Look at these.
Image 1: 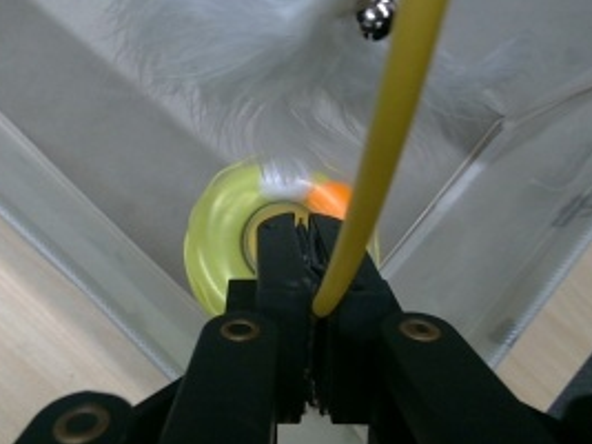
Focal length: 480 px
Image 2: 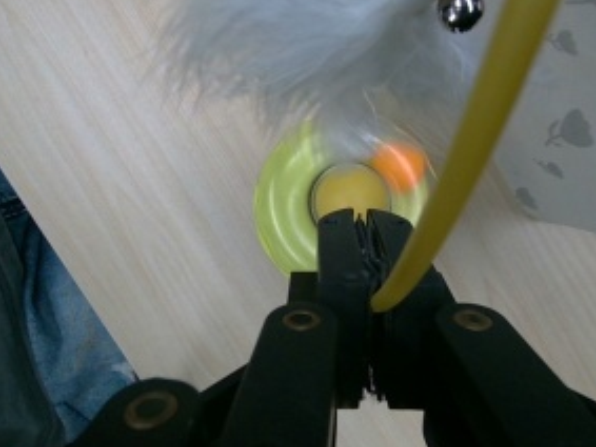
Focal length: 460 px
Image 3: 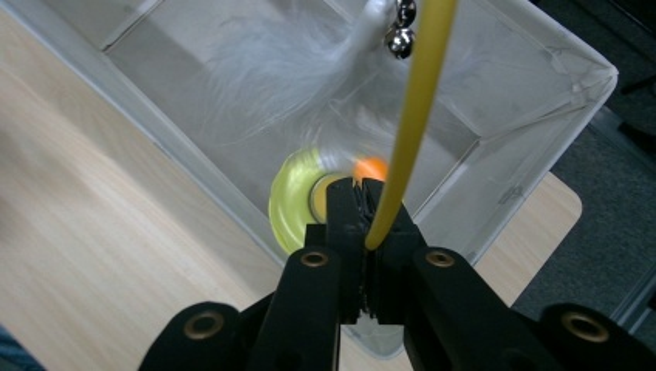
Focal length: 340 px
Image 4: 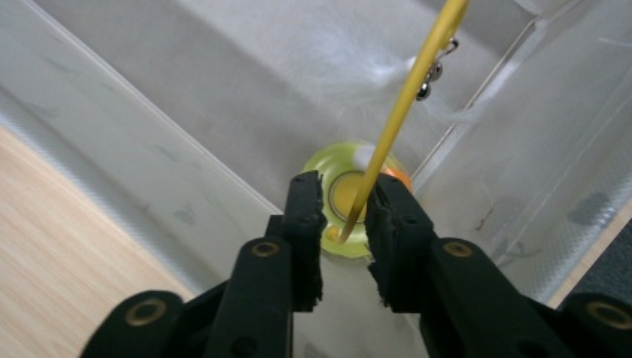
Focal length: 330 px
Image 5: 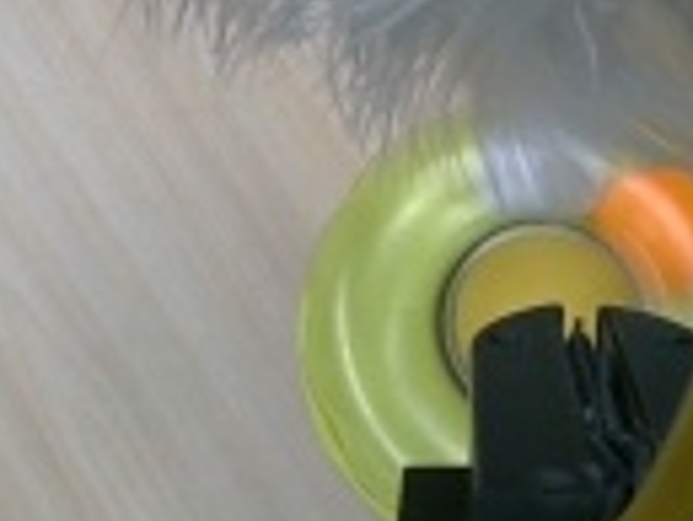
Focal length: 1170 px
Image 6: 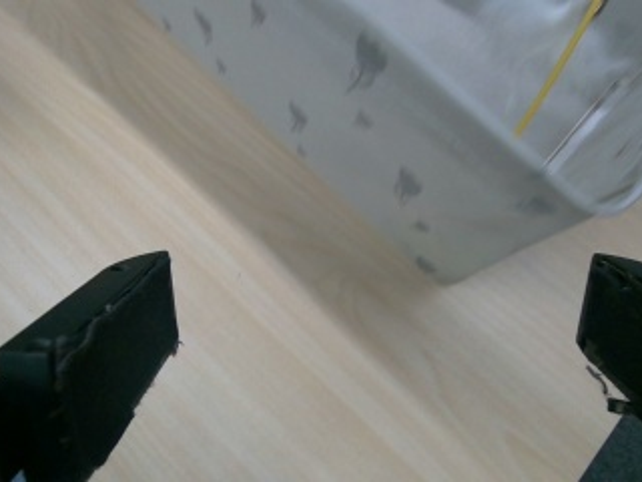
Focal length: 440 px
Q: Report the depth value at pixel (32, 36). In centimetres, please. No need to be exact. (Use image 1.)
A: 36 centimetres
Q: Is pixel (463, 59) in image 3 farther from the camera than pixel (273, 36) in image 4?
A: yes
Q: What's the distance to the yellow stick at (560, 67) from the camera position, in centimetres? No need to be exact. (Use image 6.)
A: 40 centimetres
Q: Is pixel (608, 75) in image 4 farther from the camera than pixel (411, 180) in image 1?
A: no
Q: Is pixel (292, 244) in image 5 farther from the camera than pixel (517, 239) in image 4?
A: yes
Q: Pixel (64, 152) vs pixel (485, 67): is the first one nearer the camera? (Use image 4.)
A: yes
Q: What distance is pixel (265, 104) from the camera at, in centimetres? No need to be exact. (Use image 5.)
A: 40 centimetres
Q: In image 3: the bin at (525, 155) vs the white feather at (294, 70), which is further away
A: the white feather
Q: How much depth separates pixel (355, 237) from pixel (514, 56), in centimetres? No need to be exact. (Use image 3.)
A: 22 centimetres
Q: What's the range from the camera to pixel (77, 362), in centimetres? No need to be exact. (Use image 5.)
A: 40 centimetres
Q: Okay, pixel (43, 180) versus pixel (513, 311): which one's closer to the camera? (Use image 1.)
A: pixel (513, 311)
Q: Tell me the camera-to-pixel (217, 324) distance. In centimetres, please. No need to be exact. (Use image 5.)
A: 40 centimetres
